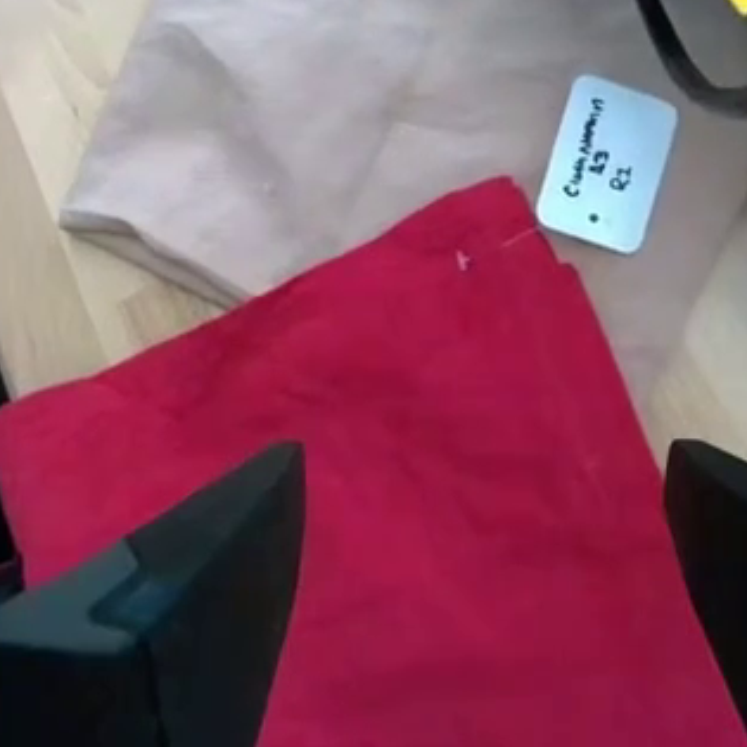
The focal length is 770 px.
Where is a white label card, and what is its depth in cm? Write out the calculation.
Pixel: (603, 167)
Endpoints: (583, 240), (630, 89)
Apparent span = sqrt((630 - 583)^2 + (240 - 89)^2) = 158 px
True span: about 5.1 cm
Distance from the camera = focal length * true span / apparent span = 770 * 5.1 / 158 = 24.9 cm
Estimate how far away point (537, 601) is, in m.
0.236
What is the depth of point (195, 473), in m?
0.267
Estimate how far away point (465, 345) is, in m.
0.244
